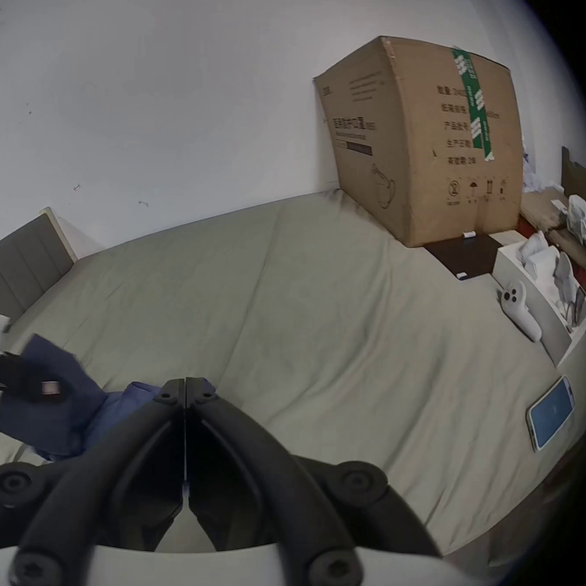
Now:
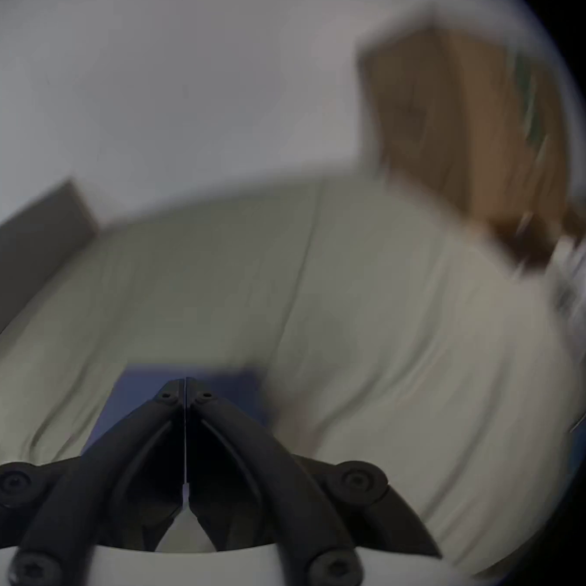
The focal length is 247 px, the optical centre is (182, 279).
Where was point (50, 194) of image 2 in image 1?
[29, 227]
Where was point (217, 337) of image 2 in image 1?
[180, 356]
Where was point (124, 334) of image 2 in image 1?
[100, 357]
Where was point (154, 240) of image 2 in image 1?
[126, 276]
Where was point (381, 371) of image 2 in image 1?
[316, 375]
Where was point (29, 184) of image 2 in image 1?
[7, 215]
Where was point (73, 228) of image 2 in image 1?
[49, 261]
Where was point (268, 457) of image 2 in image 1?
on the gripper
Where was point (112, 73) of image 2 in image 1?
[94, 116]
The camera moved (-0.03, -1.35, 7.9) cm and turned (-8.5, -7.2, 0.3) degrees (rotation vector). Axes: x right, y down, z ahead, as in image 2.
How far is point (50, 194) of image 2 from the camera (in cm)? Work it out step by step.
Same point in image 1: (29, 227)
Lens distortion: too large to triangulate
Depth ~ 106.8 cm
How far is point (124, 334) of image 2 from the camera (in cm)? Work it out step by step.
Same point in image 1: (100, 357)
Lens distortion: too large to triangulate
Depth ~ 45.4 cm
